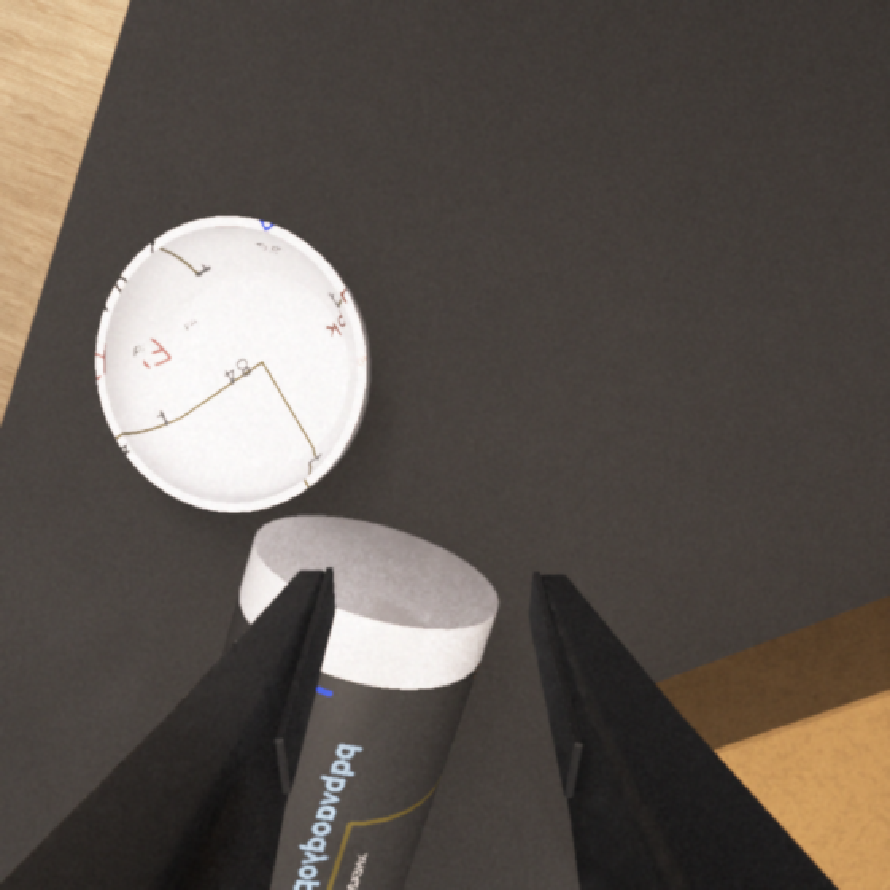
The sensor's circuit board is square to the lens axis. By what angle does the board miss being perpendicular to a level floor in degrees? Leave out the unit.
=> 79
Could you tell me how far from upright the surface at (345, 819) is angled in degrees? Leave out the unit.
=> 62
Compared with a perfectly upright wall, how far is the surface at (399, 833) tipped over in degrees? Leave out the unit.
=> 34
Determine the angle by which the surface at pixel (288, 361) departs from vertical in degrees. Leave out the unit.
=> 90
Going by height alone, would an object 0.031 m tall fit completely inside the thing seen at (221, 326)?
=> no
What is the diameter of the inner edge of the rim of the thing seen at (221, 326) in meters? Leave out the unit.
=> 0.084
